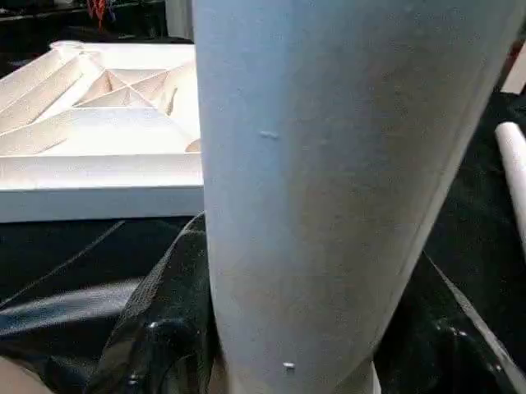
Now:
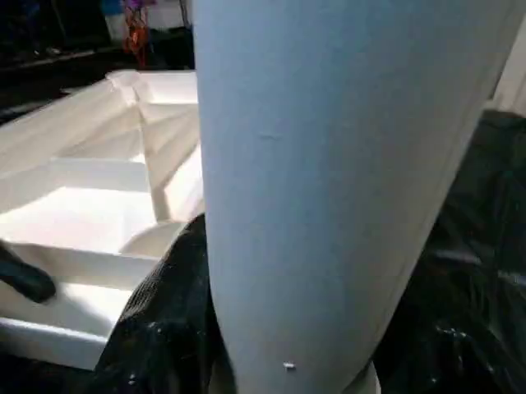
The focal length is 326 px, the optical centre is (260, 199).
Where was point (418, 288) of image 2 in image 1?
on the gripper
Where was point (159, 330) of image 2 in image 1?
on the gripper
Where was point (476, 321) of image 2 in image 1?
on the gripper
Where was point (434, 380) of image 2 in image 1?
on the gripper
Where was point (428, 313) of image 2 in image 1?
on the gripper
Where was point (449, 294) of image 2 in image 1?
on the gripper
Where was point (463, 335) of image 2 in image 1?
on the gripper
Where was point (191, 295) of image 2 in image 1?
on the gripper
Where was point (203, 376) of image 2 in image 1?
on the gripper
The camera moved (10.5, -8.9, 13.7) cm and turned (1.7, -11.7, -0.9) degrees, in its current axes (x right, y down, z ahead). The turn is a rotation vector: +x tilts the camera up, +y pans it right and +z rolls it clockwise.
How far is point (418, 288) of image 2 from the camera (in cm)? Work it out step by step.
Same point in image 1: it moves with the camera, so can't triangulate
Estimated depth ~ 6.9 cm
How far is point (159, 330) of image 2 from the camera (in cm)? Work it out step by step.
Same point in image 1: it moves with the camera, so can't triangulate
Estimated depth ~ 5.9 cm
